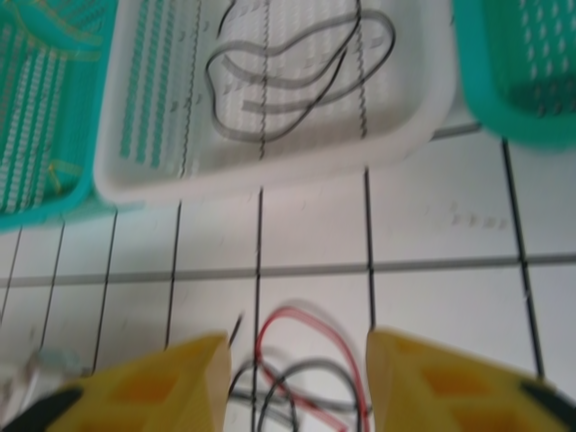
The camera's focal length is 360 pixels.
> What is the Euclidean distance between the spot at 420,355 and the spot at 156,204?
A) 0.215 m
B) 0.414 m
A) 0.215 m
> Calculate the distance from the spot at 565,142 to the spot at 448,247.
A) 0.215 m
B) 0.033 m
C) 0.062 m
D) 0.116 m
D) 0.116 m
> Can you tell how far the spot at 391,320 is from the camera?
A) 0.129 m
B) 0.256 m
B) 0.256 m
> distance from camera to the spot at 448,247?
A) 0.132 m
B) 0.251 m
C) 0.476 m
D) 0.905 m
B) 0.251 m
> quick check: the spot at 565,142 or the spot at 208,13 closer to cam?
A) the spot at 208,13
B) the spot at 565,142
B) the spot at 565,142
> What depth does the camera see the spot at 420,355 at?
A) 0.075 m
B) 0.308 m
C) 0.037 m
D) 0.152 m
A) 0.075 m
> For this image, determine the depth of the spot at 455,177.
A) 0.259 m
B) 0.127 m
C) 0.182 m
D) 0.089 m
A) 0.259 m
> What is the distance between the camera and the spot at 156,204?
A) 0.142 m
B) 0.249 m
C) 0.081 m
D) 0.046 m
B) 0.249 m
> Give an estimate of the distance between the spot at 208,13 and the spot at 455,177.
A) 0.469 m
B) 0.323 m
B) 0.323 m
